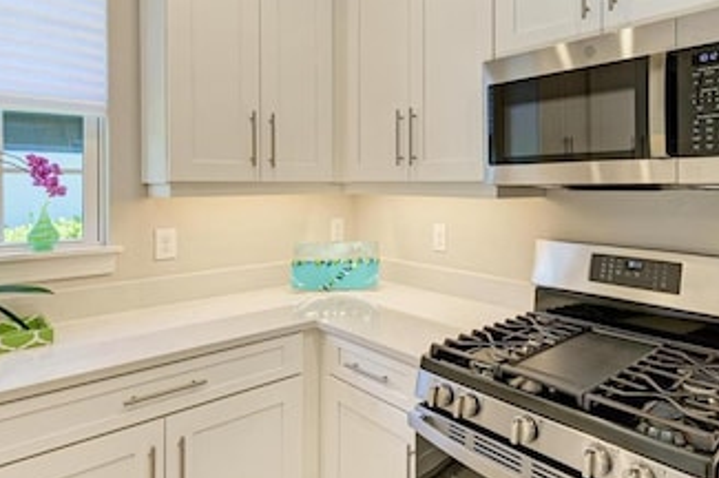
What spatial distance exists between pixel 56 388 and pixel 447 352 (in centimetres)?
102

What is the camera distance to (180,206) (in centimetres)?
236

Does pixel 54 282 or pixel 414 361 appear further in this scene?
pixel 54 282

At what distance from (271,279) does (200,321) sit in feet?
1.91

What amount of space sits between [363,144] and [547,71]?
961 millimetres

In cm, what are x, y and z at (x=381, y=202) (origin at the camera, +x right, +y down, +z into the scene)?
(13, -19, 265)

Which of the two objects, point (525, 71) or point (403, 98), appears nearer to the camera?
point (525, 71)

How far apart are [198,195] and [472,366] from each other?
4.10 ft

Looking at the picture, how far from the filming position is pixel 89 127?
2188 mm

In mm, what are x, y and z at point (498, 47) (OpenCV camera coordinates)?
(447, -610, 1593)

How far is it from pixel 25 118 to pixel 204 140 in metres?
0.62

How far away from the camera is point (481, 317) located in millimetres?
1962

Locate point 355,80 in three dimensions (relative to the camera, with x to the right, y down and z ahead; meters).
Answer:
(0.00, -0.68, 2.25)

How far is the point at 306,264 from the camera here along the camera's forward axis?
246cm

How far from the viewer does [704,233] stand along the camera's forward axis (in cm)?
143

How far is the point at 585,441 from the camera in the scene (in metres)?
1.08

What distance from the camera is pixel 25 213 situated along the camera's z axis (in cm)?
212

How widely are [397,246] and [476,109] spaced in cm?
100

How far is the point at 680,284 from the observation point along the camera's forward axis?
144 centimetres

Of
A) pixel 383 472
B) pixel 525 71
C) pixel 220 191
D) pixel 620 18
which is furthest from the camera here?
pixel 220 191

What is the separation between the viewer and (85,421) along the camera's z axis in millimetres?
1642

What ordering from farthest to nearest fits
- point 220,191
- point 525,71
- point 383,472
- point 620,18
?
point 220,191, point 383,472, point 525,71, point 620,18

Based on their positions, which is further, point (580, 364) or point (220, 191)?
point (220, 191)
